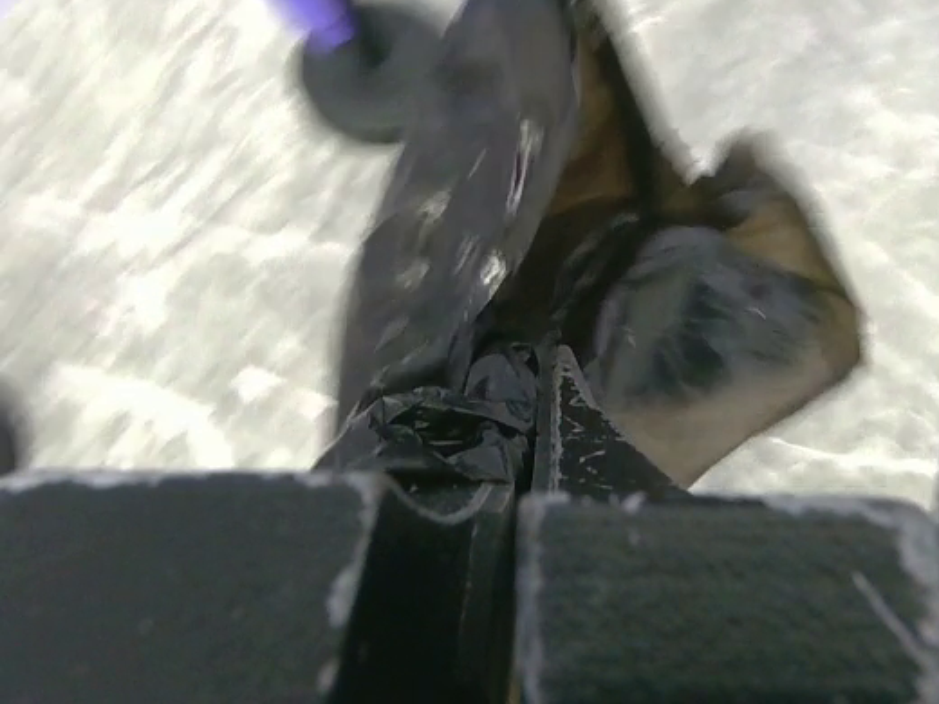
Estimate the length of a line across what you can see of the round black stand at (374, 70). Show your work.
Real span ≈ 8.5 cm
Edge pixels: (300, 51), (419, 82)
Span in pixels = √((419 - 300)² + (82 - 51)²) = 123 px
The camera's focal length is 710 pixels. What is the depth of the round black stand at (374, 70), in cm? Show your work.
Distance = focal length × real span / span in pixels = 710 × 8.5 / 123 = 49.1 cm
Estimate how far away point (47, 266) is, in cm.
44.3
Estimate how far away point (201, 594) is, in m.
0.03
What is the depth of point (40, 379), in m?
0.42
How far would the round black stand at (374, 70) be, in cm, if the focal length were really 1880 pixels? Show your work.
Distance = focal length × real span / span in pixels = 1880 × 8.5 / 123 = 129.9 cm
